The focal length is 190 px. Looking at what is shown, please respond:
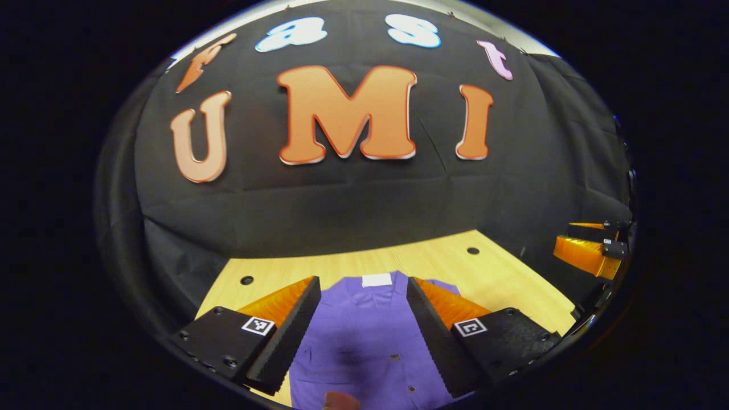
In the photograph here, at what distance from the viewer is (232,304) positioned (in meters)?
0.382

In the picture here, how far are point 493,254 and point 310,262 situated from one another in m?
0.729

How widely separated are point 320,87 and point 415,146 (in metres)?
0.331

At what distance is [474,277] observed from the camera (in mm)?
483

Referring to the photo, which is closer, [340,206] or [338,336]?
[338,336]

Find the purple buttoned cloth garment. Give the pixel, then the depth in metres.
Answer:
(364, 336), 0.322 metres

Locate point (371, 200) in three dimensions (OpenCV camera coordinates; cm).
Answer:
(2.3, -3.1, 58.3)

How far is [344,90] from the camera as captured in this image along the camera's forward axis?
0.380 m

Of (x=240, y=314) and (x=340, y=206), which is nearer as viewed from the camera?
(x=240, y=314)

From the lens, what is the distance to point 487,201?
66.5cm

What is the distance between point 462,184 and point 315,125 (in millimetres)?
549

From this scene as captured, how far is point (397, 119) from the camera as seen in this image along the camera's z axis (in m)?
0.442

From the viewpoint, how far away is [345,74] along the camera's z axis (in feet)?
1.171

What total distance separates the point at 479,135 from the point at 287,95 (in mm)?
621

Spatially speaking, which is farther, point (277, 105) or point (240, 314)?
point (277, 105)

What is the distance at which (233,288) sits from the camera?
1.488ft

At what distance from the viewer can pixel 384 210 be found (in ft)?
2.020

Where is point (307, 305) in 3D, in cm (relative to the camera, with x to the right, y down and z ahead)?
(-4.0, 7.7, 10.7)
